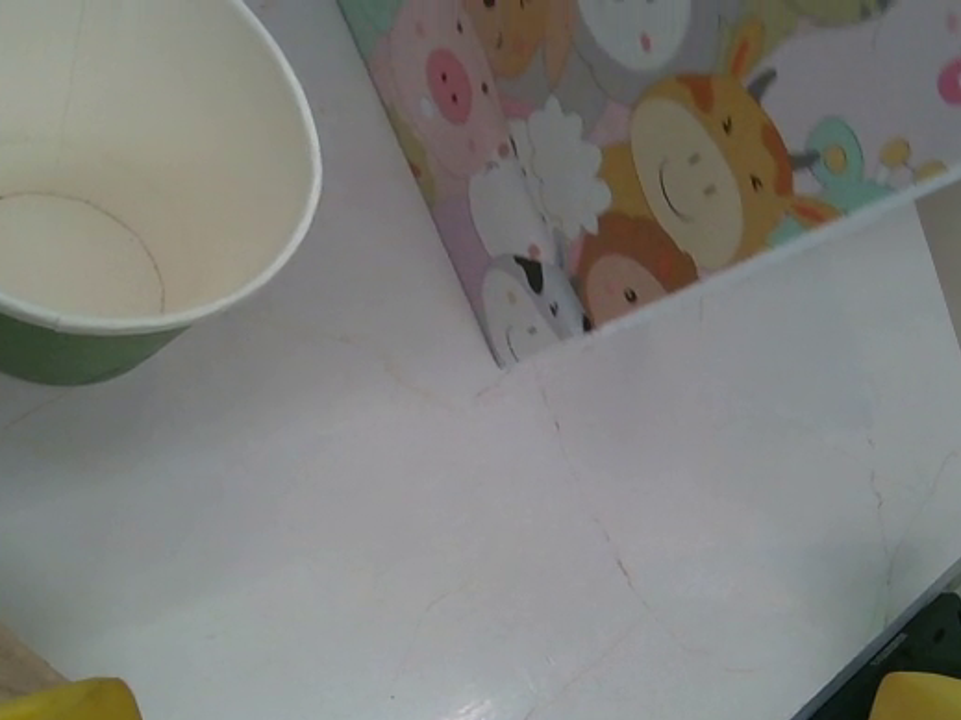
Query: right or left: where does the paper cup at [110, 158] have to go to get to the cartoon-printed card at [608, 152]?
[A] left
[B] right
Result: B
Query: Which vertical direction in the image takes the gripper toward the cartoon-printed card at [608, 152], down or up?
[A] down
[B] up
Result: B
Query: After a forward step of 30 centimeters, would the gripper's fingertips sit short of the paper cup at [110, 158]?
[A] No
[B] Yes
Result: A
